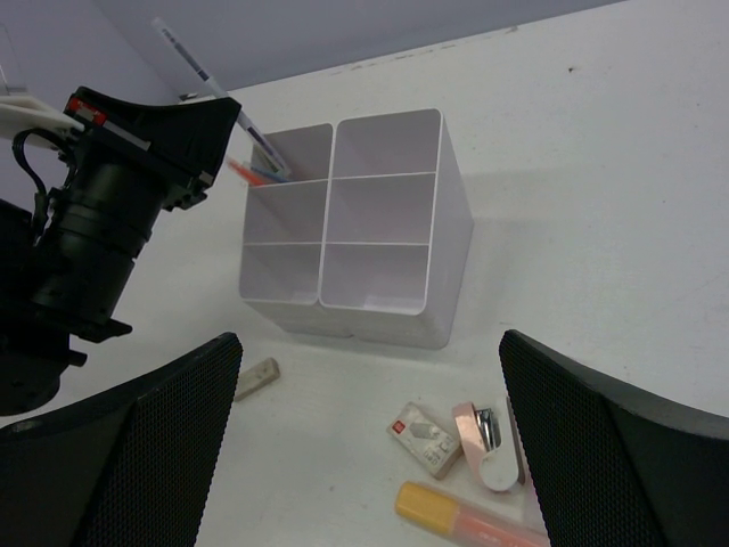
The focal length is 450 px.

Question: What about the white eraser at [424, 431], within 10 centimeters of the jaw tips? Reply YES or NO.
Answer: NO

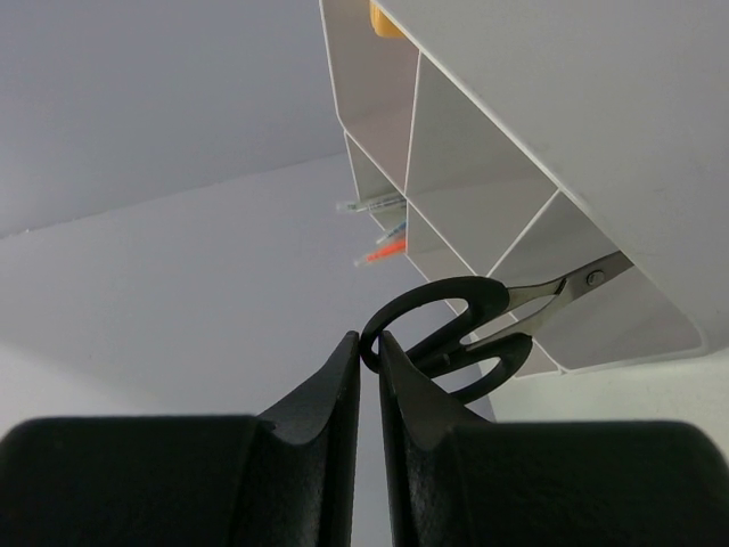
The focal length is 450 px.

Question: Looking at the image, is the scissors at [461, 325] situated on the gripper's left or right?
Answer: Right

